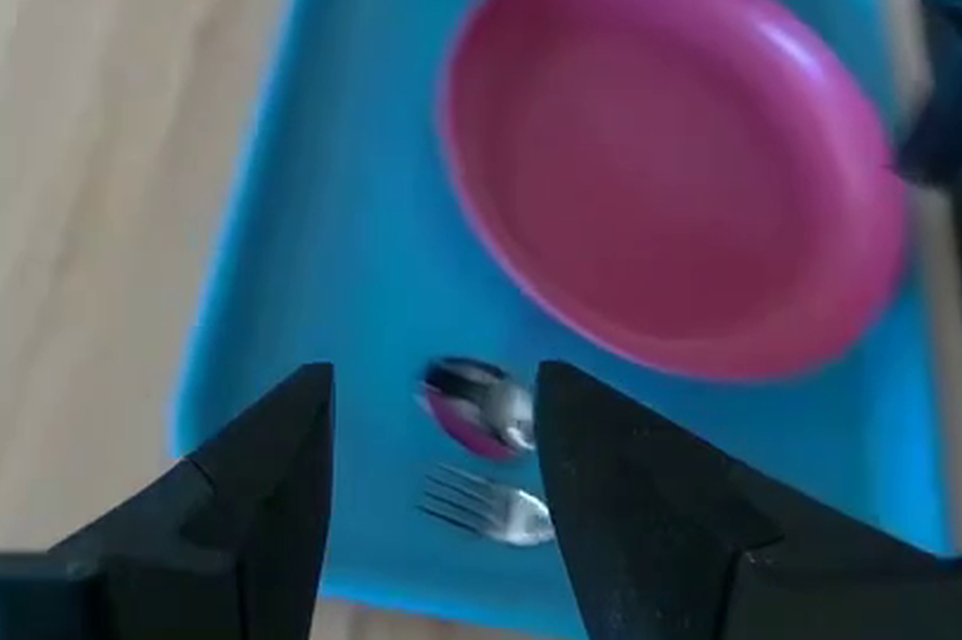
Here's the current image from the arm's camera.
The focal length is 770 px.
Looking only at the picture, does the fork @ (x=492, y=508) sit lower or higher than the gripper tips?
lower
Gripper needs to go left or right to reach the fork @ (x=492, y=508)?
right
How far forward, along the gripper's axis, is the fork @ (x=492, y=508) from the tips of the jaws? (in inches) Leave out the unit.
7.1
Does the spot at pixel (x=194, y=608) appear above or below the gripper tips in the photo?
below
